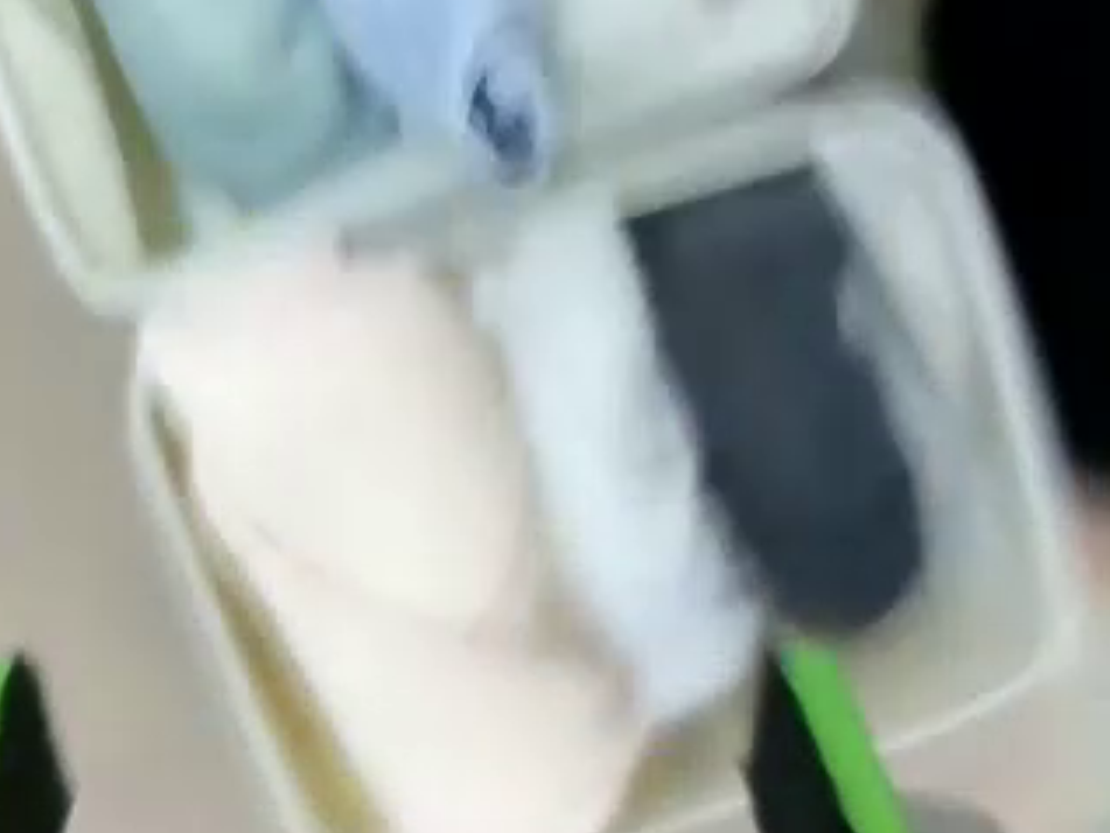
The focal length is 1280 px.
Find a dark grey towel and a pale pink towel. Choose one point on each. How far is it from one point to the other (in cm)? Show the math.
Dark grey towel: at (810, 474), depth ~ 45.8 cm
Pale pink towel: at (334, 386), depth ~ 34.2 cm
Difference across the image ~ 17.4 cm
Depth difference = 45.8 - 34.2 = 11.6 cm
Total distance = sqrt(difference across the image**2 + depth difference**2) = sqrt(17.4**2 + 11.6**2) = 20.9 cm
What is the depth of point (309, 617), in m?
0.37
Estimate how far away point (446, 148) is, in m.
0.41
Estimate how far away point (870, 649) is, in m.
0.47
